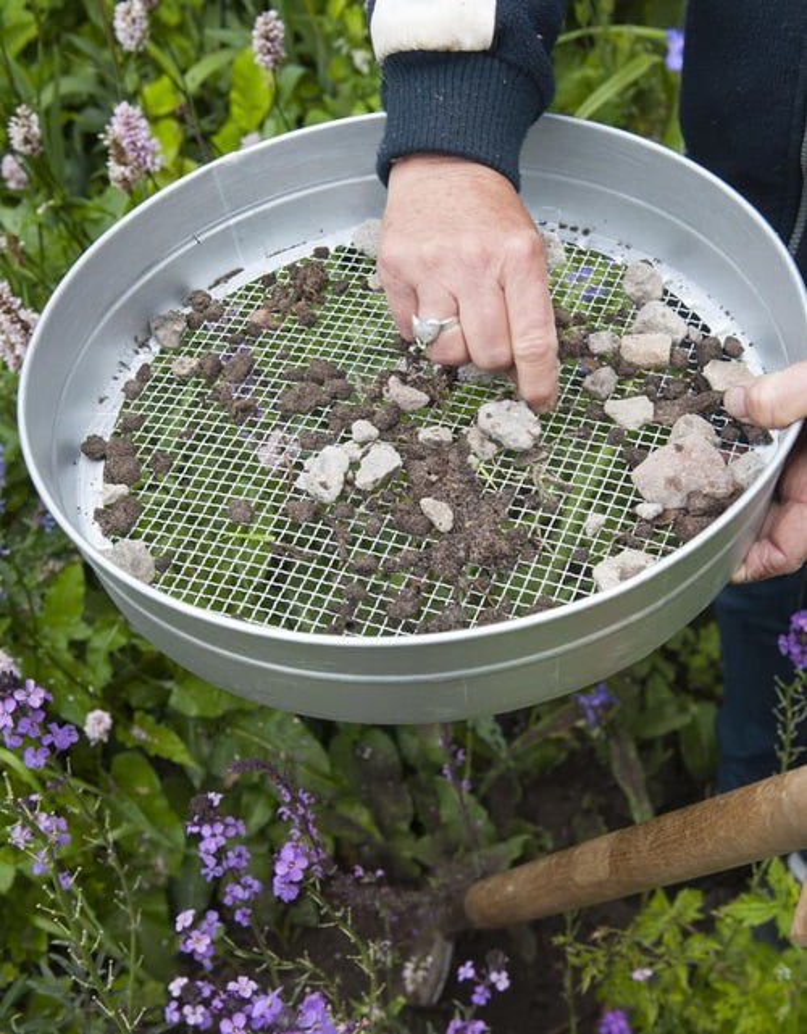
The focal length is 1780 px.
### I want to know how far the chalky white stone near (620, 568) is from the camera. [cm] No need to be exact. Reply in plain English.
Roughly 86 cm from the viewpoint.

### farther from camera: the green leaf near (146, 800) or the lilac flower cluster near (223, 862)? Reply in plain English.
The green leaf sits farther back.

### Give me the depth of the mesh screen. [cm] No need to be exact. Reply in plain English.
Depth: 91 cm.

